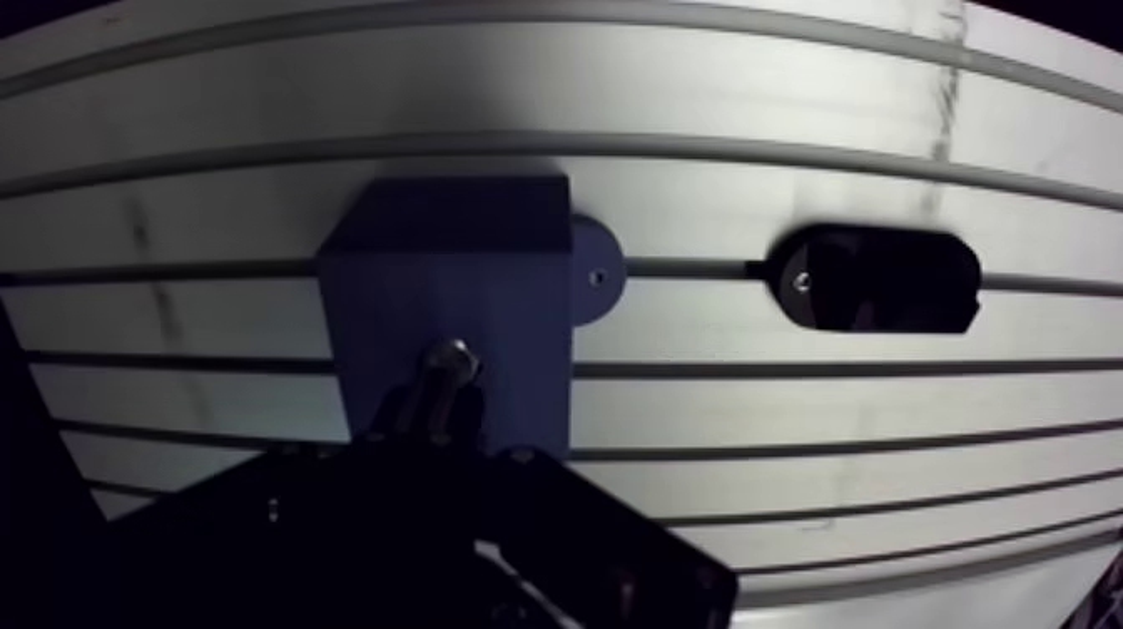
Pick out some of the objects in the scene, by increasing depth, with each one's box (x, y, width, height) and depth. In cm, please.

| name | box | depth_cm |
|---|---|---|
| black plastic part | [490, 448, 247, 181] | 10.2 |
| black plastic part | [316, 174, 257, 284] | 17.6 |
| black plastic part | [765, 224, 216, 109] | 24.2 |

